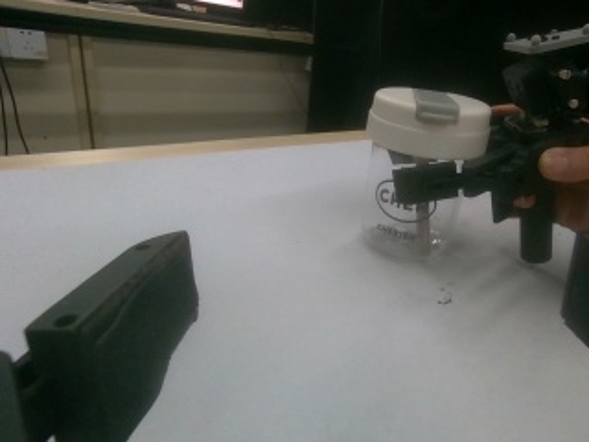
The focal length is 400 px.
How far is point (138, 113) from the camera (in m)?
1.420
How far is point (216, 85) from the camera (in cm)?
156.1
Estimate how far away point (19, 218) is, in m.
0.277
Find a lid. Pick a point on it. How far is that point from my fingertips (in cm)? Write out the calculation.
Where the fingertips would meet: at (372, 247), depth ≈ 11.4 cm
Lid: at (426, 124), depth ≈ 24.3 cm
Forward = object depth − fingertip depth = 24.3 − 11.4 = 12.9 cm
Right of the fingertips ≈ 4.3 cm
Down from the fingertips ≈ -6.7 cm
Distance = √(forward² + right² + down²) = √(12.9² + 4.3² + (-6.7)²) = 15.2 cm
